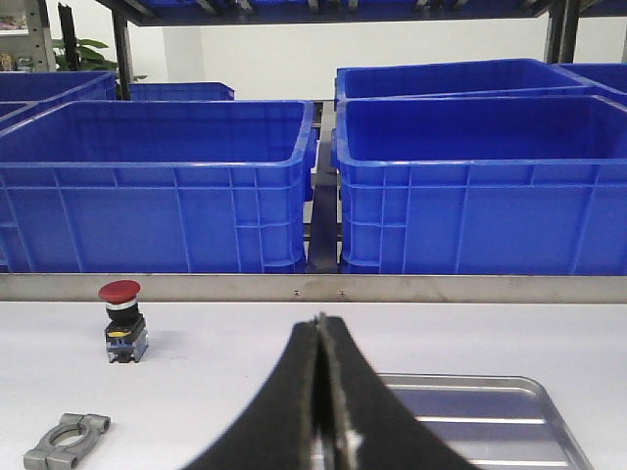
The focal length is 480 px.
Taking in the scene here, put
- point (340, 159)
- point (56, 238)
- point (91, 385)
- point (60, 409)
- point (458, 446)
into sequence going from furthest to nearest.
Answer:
point (56, 238) → point (340, 159) → point (91, 385) → point (60, 409) → point (458, 446)

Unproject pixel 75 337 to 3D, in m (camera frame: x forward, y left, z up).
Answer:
(0.532, 0.257, -0.124)

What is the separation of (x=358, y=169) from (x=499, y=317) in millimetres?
233

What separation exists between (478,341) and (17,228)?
1.803 ft

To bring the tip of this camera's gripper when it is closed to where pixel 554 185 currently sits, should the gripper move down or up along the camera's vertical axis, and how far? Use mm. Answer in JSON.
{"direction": "up", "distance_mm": 73}

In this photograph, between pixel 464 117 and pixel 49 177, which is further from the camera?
pixel 464 117

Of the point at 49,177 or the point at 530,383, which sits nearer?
the point at 530,383

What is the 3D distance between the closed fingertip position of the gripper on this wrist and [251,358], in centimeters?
38.9

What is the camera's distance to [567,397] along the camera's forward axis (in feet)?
1.39

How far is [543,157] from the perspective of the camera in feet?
2.67

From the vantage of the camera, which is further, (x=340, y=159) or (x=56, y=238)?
(x=56, y=238)

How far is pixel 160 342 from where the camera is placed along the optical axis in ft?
1.70

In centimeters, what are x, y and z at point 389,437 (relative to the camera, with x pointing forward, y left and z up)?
(6.8, -1.1, -3.0)

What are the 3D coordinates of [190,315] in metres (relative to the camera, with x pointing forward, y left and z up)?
(0.569, 0.141, -0.108)

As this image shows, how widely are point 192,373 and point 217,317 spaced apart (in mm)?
106

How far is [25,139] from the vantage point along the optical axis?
707mm

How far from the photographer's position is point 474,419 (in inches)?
15.48

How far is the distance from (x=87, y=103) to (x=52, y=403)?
1.827ft

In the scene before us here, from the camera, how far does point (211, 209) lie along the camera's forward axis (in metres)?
0.57

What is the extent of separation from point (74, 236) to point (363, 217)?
1.152ft

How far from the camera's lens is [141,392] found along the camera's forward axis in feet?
1.45

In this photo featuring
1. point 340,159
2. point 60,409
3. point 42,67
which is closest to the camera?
point 60,409

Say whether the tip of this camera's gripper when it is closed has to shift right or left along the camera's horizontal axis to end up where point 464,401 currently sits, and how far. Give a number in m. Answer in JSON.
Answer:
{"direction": "right", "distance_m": 0.128}

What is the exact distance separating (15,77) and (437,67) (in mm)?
956

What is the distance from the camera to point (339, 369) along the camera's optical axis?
0.09m

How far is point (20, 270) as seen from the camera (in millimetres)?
619

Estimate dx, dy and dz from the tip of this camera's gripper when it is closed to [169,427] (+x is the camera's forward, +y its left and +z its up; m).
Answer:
(0.282, 0.118, -0.135)
